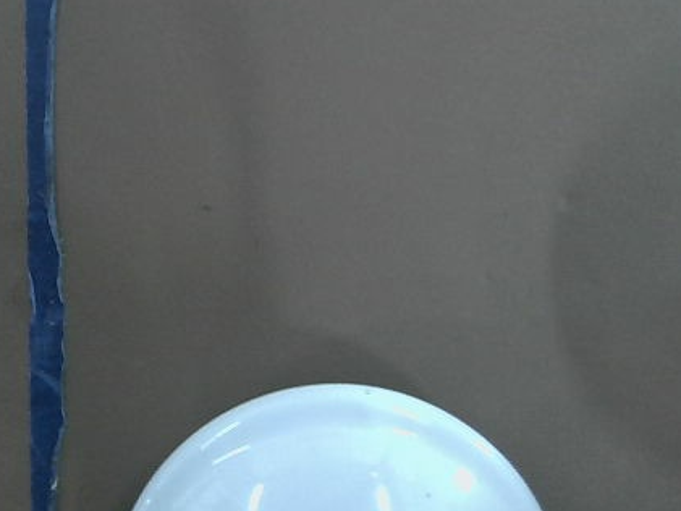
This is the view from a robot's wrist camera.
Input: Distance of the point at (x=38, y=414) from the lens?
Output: approximately 201 millimeters
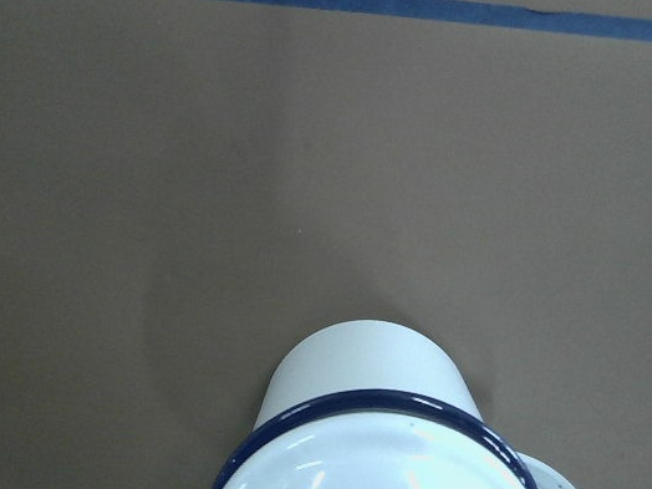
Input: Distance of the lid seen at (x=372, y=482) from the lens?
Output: approximately 164 millimeters
